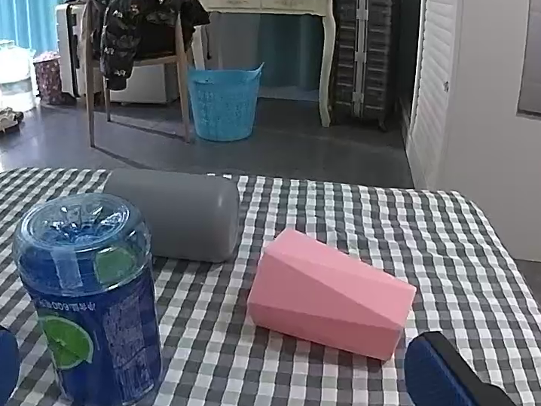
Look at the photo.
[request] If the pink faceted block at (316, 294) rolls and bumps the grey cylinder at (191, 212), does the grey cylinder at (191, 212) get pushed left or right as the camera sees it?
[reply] left
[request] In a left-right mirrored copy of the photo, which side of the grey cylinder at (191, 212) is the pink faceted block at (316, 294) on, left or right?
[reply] left
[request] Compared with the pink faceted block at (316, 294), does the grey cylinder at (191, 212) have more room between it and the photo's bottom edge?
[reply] yes
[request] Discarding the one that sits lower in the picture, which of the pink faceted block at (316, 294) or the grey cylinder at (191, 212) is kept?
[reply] the grey cylinder
